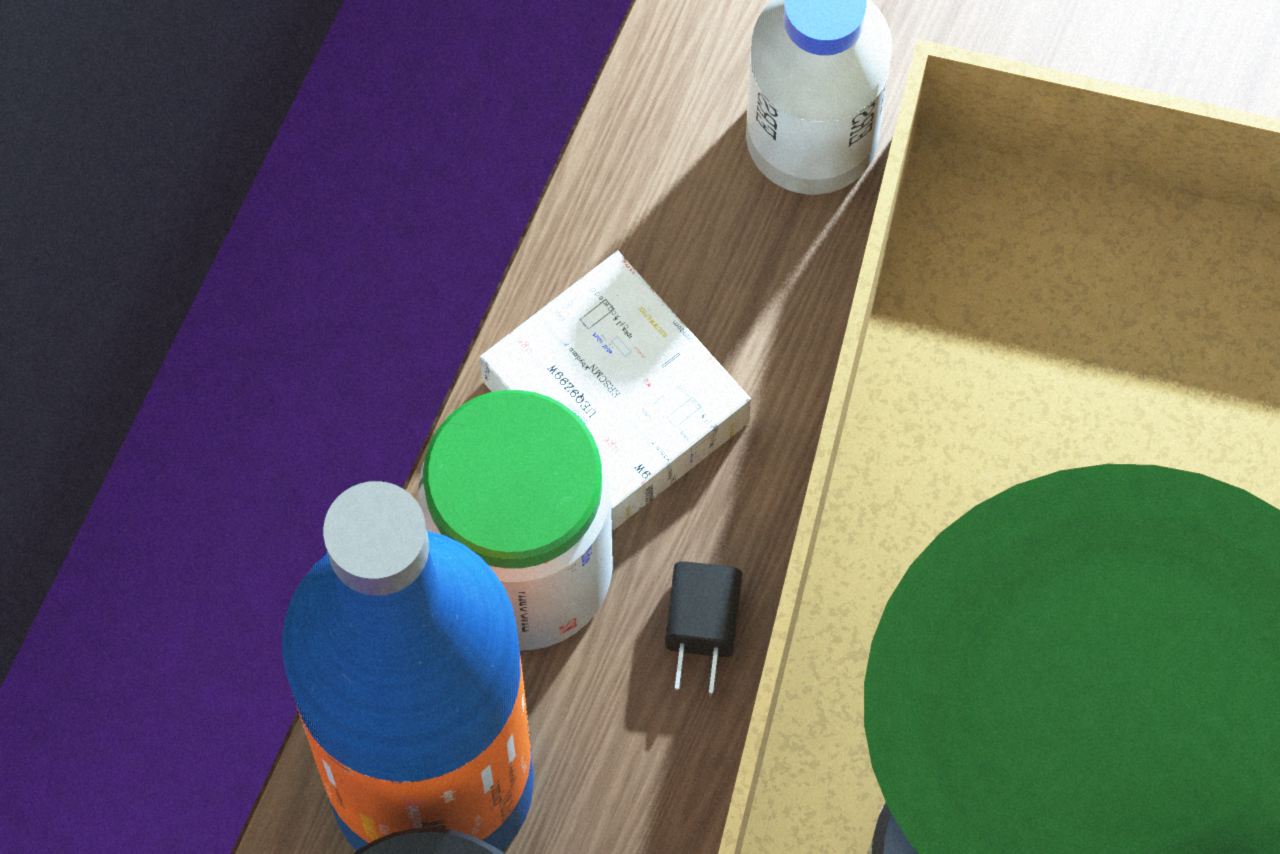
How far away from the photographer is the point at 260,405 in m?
2.211

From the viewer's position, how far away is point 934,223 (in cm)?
142.2

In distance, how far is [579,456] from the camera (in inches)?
50.15

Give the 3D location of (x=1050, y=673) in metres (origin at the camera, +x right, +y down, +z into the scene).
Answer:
(0.144, 0.086, 1.273)

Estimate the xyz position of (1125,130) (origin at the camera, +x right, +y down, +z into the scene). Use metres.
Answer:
(0.185, -0.113, 1.386)

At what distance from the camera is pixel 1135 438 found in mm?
1392

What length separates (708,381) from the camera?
1373mm

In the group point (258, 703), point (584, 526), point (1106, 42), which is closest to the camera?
point (584, 526)

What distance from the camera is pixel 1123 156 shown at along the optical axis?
140.8 centimetres

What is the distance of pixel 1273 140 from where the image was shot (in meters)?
1.364

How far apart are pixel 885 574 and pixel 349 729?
28.7 cm

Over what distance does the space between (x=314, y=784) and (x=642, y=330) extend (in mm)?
210

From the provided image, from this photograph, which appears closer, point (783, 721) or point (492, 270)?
point (783, 721)

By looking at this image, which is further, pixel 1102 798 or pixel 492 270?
pixel 492 270

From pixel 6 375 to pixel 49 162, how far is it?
0.132m

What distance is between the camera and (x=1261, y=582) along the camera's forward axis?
4.089 ft

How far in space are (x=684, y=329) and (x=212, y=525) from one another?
2.809 ft
